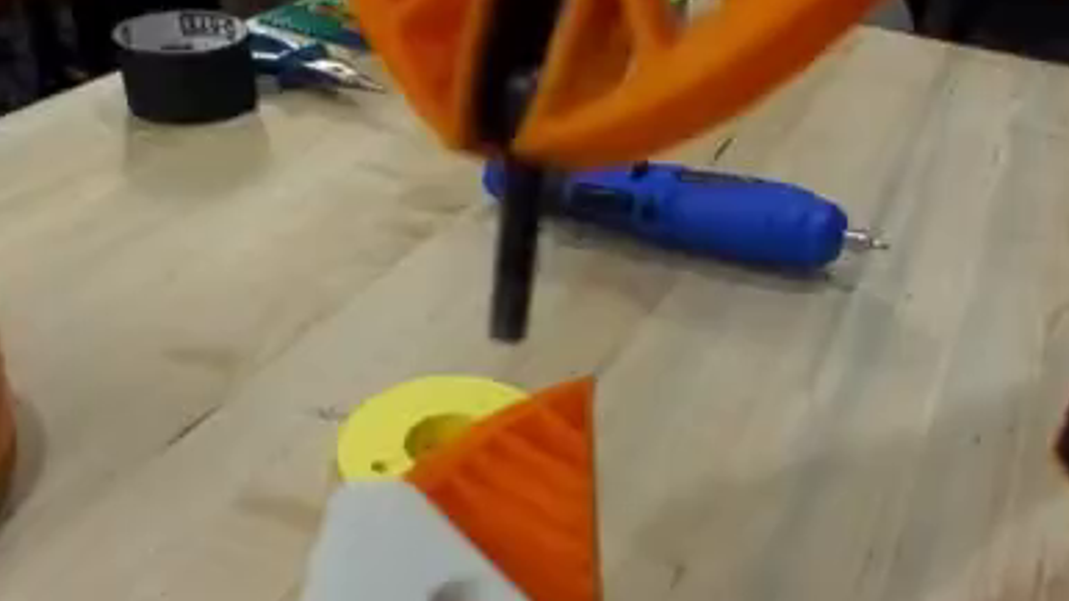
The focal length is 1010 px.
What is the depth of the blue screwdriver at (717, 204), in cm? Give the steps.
Real size ≈ 4.2 cm
Edges: (709, 252), (722, 176)
Apparent size = √((722 − 709)² + (252 − 176)²) = 77 px
Depth = focal length × real size ÷ apparent size = 1010 × 4.2 ÷ 77 = 55.1 cm
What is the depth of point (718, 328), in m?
0.51
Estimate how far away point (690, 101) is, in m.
0.10
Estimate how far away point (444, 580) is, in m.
0.13
